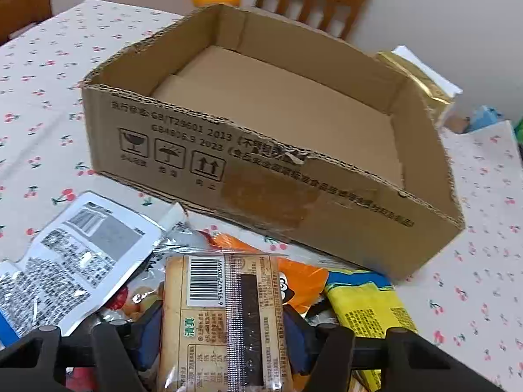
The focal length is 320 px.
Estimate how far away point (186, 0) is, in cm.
47.6
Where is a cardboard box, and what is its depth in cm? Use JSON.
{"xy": [255, 118], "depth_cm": 27.6}
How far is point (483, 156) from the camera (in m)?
0.377
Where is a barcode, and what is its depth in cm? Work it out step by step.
Position in the image: (204, 271)
Edge pixels: (187, 281), (224, 281)
Size in the image = 224 - 187 = 37 px
Physical size ≈ 1.5 cm
Depth = focal length · physical size / size in the image = 320 · 1.5 / 37 = 13.0 cm
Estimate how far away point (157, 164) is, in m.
0.196
